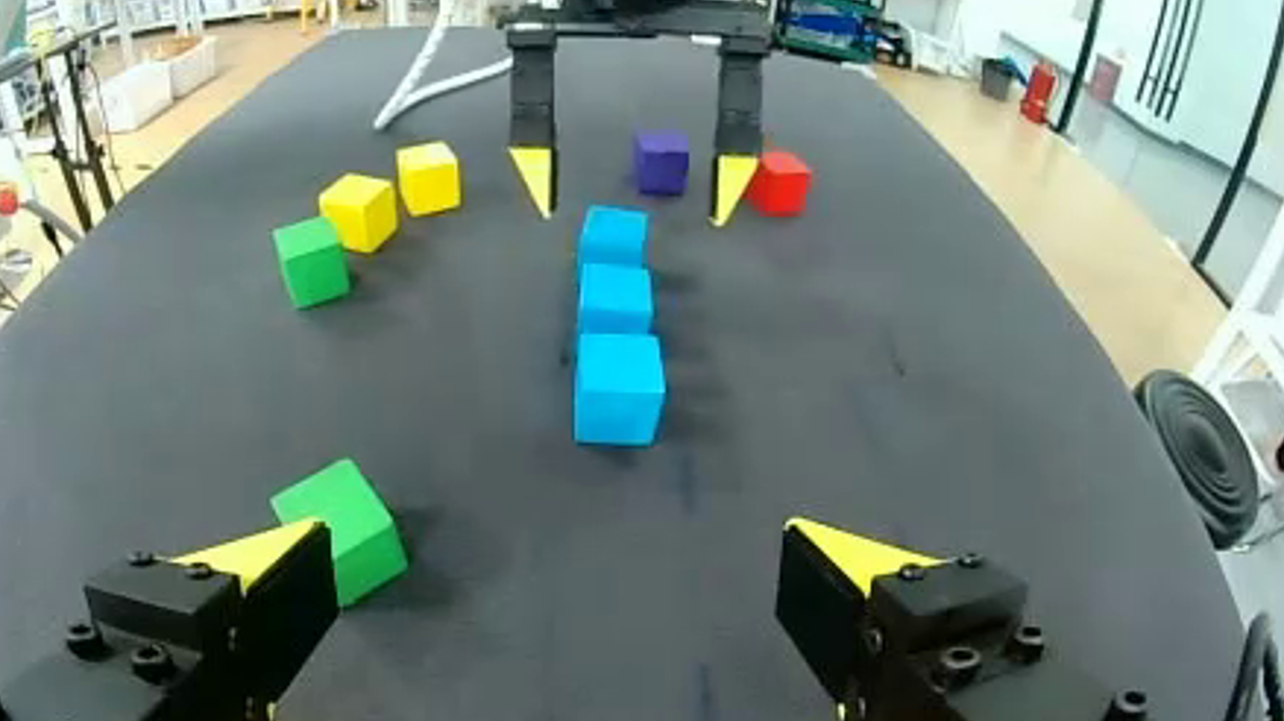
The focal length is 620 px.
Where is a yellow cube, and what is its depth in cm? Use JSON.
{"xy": [362, 203], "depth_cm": 30.3}
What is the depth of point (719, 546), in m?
0.199
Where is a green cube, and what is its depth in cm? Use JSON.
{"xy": [367, 552], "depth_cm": 16.4}
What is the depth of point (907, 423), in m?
0.247
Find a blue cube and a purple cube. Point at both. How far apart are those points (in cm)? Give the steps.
Blue cube: at (622, 364), depth ≈ 22.4 cm
Purple cube: at (661, 150), depth ≈ 37.0 cm
Offset across the image ≈ 12.3 cm
Depth offset = 37.0 − 22.4 = 14.6 cm
Distance = √(offset across the image² + depth offset²) = √(12.3² + 14.6²) = 19.1 cm
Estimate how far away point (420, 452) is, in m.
0.223
